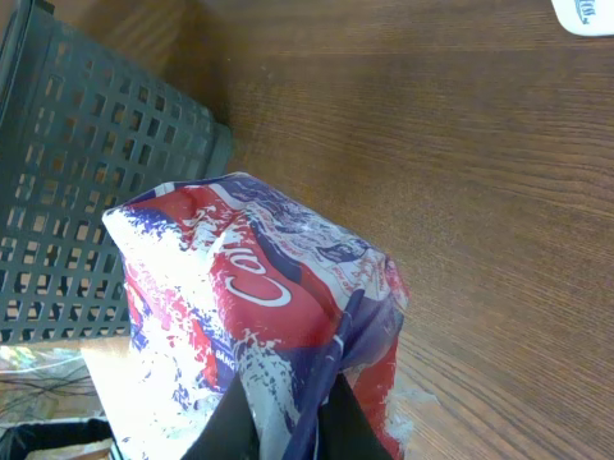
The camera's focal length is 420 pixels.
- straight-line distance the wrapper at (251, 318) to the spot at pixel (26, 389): 255cm
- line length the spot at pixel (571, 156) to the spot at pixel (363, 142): 18cm
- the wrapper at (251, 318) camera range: 8cm
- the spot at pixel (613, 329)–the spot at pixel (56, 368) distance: 262cm
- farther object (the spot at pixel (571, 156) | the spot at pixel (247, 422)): The spot at pixel (571, 156)
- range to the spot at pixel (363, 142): 41cm
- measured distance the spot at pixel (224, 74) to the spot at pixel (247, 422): 67cm
